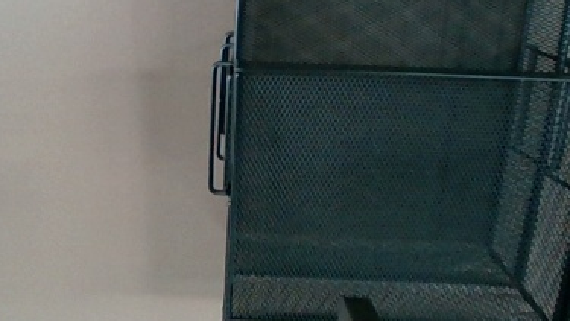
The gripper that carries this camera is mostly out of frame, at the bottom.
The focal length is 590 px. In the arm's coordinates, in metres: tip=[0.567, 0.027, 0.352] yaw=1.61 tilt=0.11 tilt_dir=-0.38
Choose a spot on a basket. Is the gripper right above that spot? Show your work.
Basket: at (424, 117)
Where the gripper would land: (212, 77)
Offset right in the picture: about 0.184 m
Offset up in the picture: about -0.036 m
Picture right, in the arm's axes = (cos(yaw), sin(yaw)) = (cos(1.61), sin(1.61)) = (-0.039, 0.999)
Picture up, in the arm's axes = (-sin(yaw), cos(yaw)) = (-0.999, -0.039)
Move = offset right * picture right + offset up * picture up = 0.184 * (-0.039, 0.999) + (-0.036) * (-0.999, -0.039) = (0.029, 0.185) m
Target = tip + move = (0.567, 0.027) + (0.029, 0.185) = (0.596, 0.212) m
Length of the move = sqrt(0.029^2 + 0.185^2) = 0.187 m
Lined up (within 0.02 m)? 0.187 >= 0.02, so no
